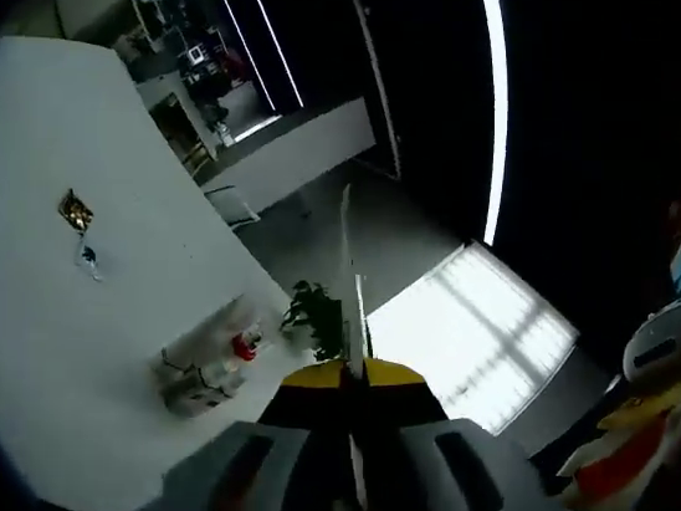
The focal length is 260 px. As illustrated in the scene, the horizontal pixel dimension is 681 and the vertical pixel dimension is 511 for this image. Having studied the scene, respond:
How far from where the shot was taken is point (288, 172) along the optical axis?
118.36 inches

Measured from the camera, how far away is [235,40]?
368.7 cm

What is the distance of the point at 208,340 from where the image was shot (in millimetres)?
279

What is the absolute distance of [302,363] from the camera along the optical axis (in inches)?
39.62

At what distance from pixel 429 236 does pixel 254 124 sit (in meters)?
4.240

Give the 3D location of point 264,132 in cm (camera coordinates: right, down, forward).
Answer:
(-95.5, -150.0, 288.3)

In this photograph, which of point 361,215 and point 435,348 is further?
point 361,215

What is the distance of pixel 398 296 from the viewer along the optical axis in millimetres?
2722

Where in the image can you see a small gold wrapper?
(73, 209)

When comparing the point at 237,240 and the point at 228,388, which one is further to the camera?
the point at 237,240

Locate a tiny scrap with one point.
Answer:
[91, 260]

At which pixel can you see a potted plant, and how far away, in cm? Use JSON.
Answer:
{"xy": [316, 315], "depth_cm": 103.4}

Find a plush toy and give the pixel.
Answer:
(641, 414)

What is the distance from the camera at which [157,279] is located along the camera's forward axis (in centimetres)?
41.0

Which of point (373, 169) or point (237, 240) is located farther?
point (373, 169)

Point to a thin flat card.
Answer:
[348, 265]

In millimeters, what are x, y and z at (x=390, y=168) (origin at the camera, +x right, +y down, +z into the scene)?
(740, -1278, 3671)

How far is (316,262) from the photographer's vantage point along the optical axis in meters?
3.204

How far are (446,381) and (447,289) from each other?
0.985m

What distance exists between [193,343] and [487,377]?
2506 millimetres

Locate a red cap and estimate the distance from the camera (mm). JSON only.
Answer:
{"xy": [245, 346], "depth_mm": 322}

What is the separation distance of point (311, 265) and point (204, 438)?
2.948 m

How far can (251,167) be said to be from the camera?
2737 mm
